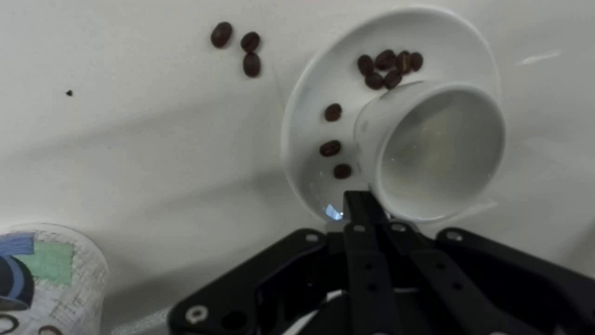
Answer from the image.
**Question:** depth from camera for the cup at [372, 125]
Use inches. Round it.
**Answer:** 7 inches.

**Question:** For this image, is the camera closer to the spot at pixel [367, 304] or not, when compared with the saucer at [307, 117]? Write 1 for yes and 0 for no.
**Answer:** 1

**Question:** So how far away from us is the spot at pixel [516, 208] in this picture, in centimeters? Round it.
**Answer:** Close to 25 centimeters.

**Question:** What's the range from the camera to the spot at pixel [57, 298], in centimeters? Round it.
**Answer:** Somewhere near 14 centimeters.

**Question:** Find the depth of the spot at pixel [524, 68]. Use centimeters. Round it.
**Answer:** I'd estimate 20 centimeters.

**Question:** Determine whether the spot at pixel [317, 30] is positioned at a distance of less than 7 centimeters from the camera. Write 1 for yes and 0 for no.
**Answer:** 0

